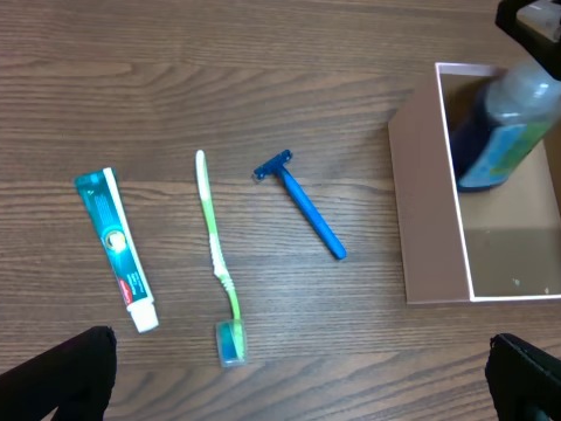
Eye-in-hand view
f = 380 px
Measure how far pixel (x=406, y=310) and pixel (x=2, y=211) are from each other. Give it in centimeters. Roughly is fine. 36 cm
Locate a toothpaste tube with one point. (x=116, y=248)
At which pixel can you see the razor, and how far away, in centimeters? (x=303, y=205), 34 cm
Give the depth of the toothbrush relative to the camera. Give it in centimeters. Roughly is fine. 33 cm
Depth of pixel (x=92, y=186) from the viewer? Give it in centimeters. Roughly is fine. 34 cm
